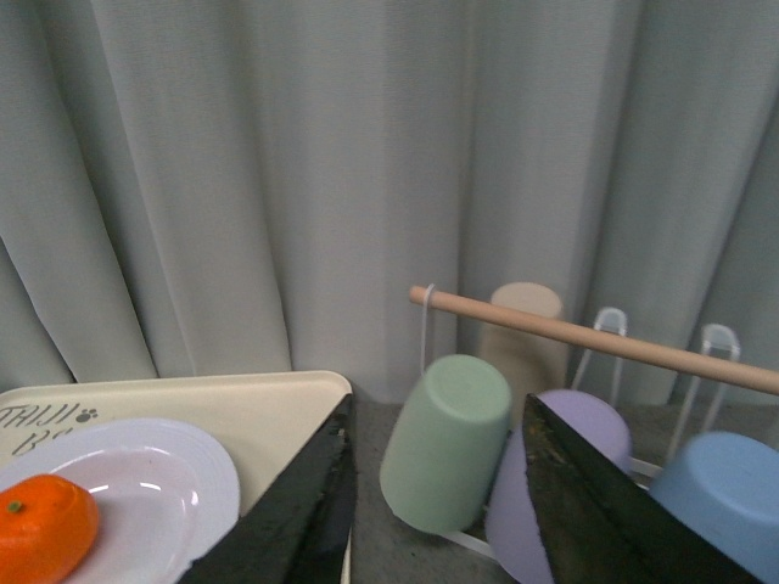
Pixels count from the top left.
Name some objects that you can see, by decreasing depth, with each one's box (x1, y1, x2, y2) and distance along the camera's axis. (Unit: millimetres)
1. beige tray: [0, 371, 352, 515]; 478 mm
2. white plate: [0, 419, 240, 584]; 407 mm
3. gray curtain: [0, 0, 779, 401]; 395 mm
4. beige cup: [477, 282, 568, 426]; 347 mm
5. white wire rack: [410, 285, 779, 479]; 334 mm
6. wooden rod: [409, 286, 779, 395]; 308 mm
7. purple cup: [486, 389, 631, 584]; 278 mm
8. green cup: [380, 355, 511, 534]; 277 mm
9. blue cup: [649, 432, 779, 584]; 220 mm

